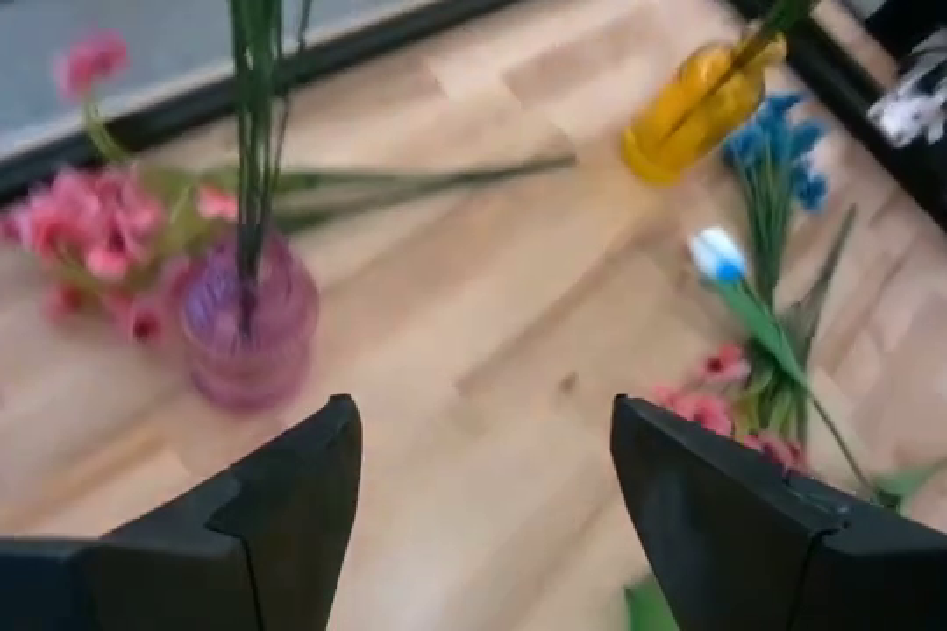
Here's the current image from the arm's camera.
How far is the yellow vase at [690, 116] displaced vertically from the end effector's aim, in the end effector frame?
Move 5.5 cm up.
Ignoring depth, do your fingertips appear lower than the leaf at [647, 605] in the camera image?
No.
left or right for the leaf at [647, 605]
The answer is right.
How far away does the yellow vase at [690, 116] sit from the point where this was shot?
42.5 cm.
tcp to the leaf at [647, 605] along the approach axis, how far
Something like 15.7 cm.
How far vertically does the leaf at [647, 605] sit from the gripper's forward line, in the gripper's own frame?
Moving 21.4 cm down aligns it.
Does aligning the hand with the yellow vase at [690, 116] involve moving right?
yes
